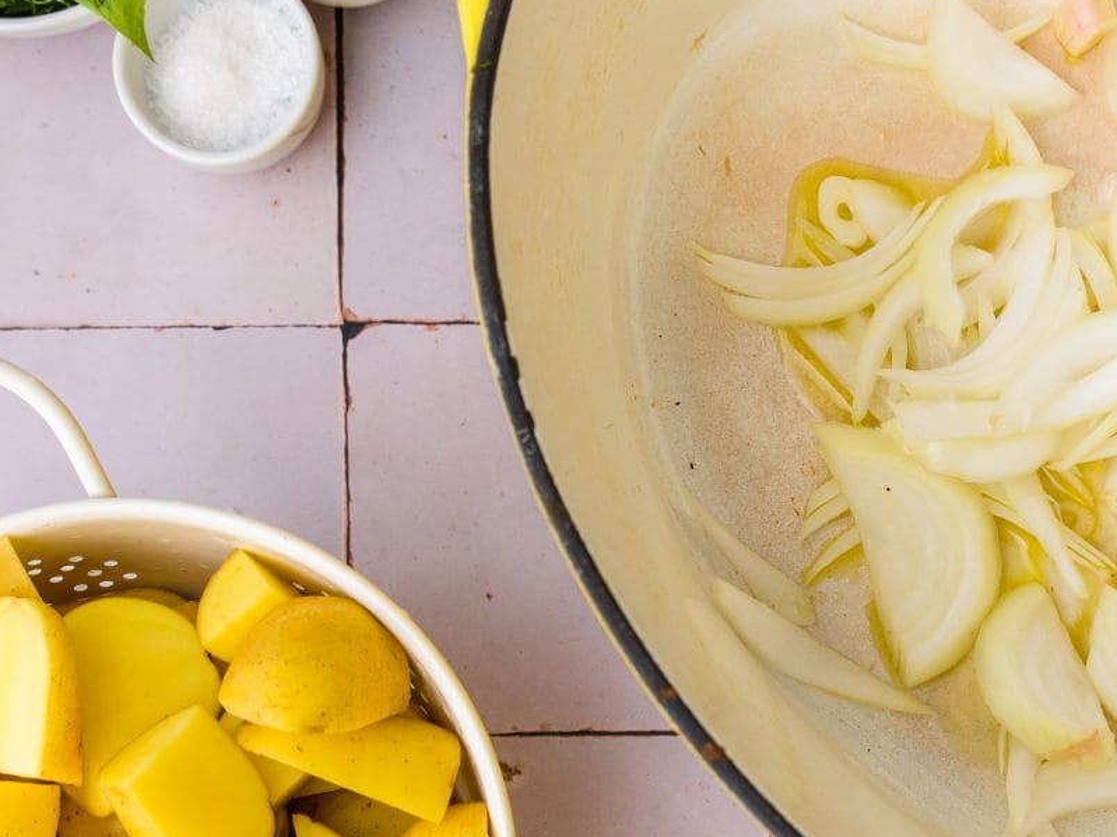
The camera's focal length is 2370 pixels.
**Given the chopped potato seen at (318, 670) and the small bowl of salt seen at (222, 69), return the one farther from the camera. Answer in a sentence.**
The small bowl of salt is the more distant one.

**Any idea how wide the sliced onion seen at (916, 549) is in cm? Answer in a sentence.**
I'd say 3.3 cm.

**Tell me how far it is between the chopped potato seen at (318, 670) and the small bowl of salt seen at (222, 69). Measure in cm. Tell me briefly.**
Roughly 18.3 cm.

**how long is the sliced onion seen at (916, 549) actually, not in the image
Measure in cm. Tell me briefly.**
6.1 cm end to end.

**I need the width of the chopped potato seen at (318, 670). Measure in cm. Tell me briefly.**
Close to 4.0 cm.

